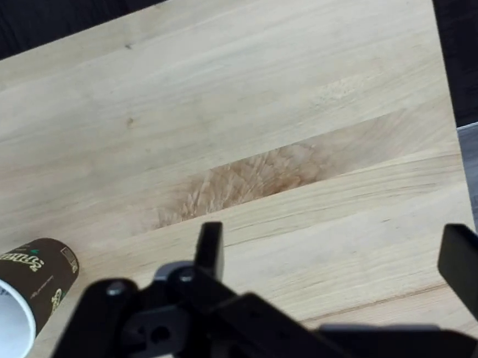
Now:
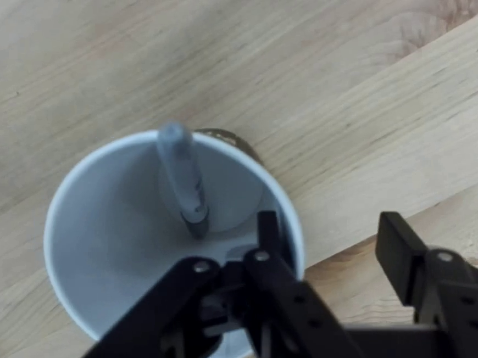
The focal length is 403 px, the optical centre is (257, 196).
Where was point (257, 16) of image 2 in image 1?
[84, 191]
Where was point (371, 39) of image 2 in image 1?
[143, 216]
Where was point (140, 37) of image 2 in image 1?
[19, 186]
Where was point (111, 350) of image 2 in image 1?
on the gripper
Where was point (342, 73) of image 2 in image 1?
[126, 228]
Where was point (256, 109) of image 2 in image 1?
[79, 236]
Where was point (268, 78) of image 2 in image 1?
[87, 222]
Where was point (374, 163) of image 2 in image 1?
[141, 276]
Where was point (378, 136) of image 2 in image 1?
[144, 263]
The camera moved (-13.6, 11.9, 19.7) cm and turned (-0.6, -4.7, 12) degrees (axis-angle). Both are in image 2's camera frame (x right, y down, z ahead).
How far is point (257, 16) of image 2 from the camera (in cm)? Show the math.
Match in image 1: (84, 191)
Lens distortion: small
Without the rotation = (84, 191) rotated by (0.6, 4.7, -12) degrees = (124, 219)
Shift in y = 219 - 16 = 203 px
Pixels from centre = 219 - 196 = 23 px
Depth = (focal length × move down - pixels from centre × move ahead) / shift = (403 × 11.9 - 23 × 19.7) / 203 = (4795.7 - 453.1) / 203 = 4342.6 / 203 = 21.4 cm
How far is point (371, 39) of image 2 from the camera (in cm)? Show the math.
Match in image 1: (143, 216)
Lens distortion: small
Without the rotation = (143, 216) rotated by (0.6, 4.7, -12) degrees = (184, 231)
Shift in y = 231 - 39 = 192 px
Pixels from centre = 231 - 196 = 35 px
Depth = (focal length × move down - pixels from centre × move ahead) / shift = (403 × 11.9 - 35 × 19.7) / 192 = (4795.7 - 689.5) / 192 = 4106.2 / 192 = 21.4 cm
